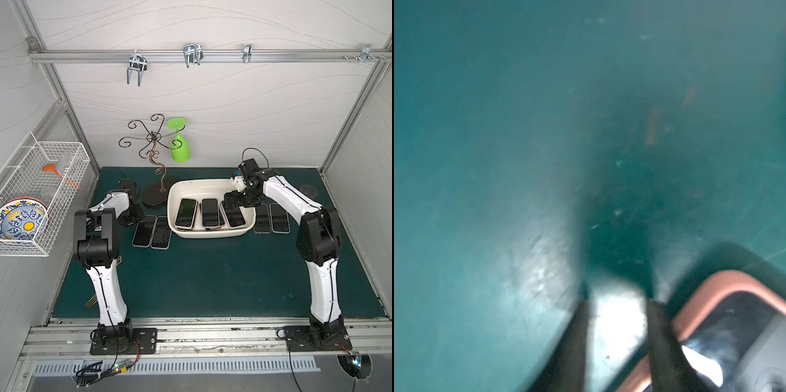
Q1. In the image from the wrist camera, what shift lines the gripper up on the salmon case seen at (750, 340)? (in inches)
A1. right: 2.1 and down: 0.2

